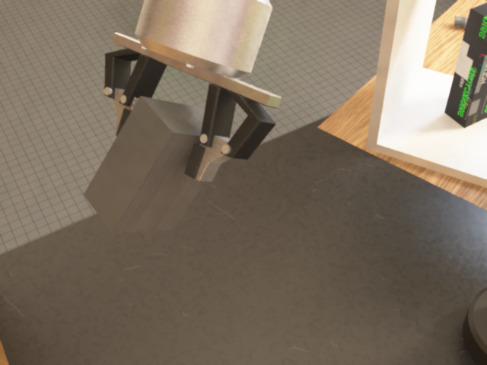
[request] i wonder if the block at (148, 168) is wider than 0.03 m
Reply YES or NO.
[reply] YES
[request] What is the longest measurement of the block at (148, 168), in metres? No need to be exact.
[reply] Around 0.08 m
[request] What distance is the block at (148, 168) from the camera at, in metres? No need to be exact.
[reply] Around 0.31 m
